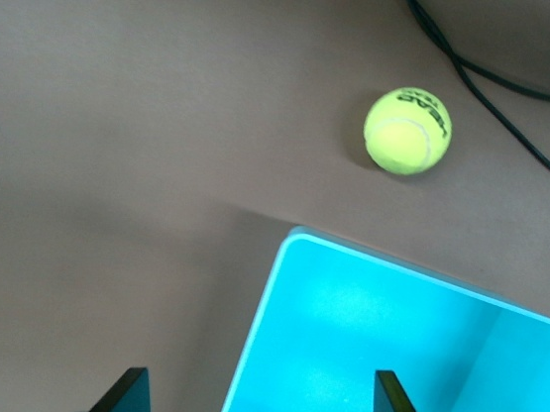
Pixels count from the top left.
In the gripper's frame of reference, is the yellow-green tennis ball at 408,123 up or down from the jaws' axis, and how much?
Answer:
The gripper should go 5.1 inches up.
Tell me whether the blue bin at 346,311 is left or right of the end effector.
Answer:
For the blue bin at 346,311, it's right.
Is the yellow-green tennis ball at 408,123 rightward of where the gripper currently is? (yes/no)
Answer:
yes
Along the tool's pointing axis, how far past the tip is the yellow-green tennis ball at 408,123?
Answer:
Still 5.2 inches.
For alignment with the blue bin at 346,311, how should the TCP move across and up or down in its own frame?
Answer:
Move 2.6 inches right and 1.3 inches down.
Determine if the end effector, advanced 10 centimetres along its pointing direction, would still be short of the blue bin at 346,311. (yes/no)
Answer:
yes
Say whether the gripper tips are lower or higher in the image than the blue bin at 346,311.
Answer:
In the image, the gripper tips appear lower than the blue bin at 346,311.
